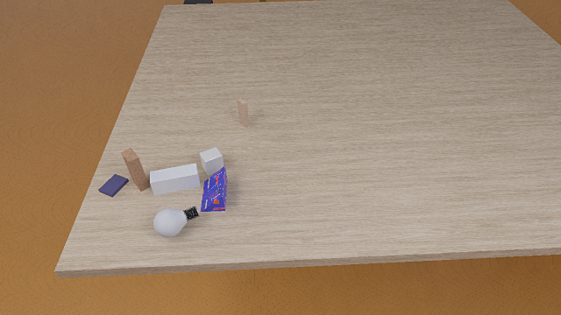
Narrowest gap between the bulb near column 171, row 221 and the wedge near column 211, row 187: 2 cm
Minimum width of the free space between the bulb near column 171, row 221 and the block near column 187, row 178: 7 cm
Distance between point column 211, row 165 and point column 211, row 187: 6 cm
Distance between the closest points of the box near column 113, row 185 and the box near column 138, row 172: 1 cm
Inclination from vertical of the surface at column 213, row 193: 47°
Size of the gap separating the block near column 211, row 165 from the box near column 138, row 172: 12 cm
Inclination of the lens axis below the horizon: 45°
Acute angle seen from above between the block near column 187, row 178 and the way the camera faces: 76°
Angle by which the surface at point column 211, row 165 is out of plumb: 0°
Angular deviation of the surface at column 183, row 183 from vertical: 0°
